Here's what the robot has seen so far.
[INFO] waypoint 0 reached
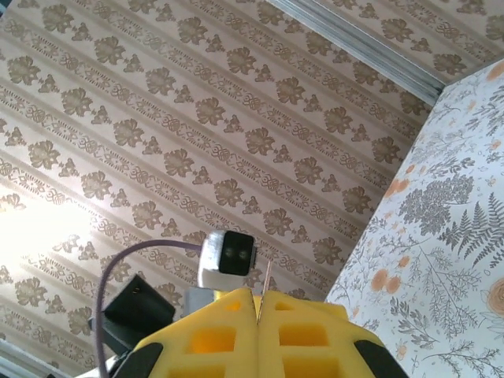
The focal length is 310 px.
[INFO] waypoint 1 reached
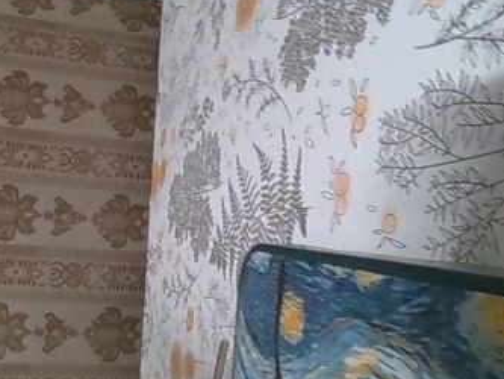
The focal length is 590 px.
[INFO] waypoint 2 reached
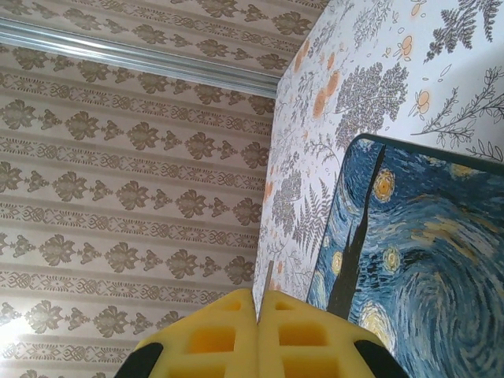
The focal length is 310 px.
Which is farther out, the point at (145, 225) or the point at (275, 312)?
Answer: The point at (145, 225)
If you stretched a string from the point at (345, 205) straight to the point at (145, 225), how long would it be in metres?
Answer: 0.543 meters
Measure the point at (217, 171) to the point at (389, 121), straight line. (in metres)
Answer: 0.540 meters
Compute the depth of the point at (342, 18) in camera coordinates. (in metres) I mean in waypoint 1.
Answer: 0.295 meters
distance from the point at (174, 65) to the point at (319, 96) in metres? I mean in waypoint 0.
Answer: 0.351 meters
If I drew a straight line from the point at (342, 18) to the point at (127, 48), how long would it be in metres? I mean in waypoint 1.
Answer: 0.520 meters
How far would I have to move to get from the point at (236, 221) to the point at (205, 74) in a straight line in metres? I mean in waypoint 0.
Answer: 0.355 meters
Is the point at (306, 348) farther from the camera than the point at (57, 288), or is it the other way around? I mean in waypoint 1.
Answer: The point at (57, 288)
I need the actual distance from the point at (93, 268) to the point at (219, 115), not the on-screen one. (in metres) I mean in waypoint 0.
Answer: 0.460 meters
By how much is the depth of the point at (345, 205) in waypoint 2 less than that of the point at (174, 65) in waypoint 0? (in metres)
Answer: 0.430 meters
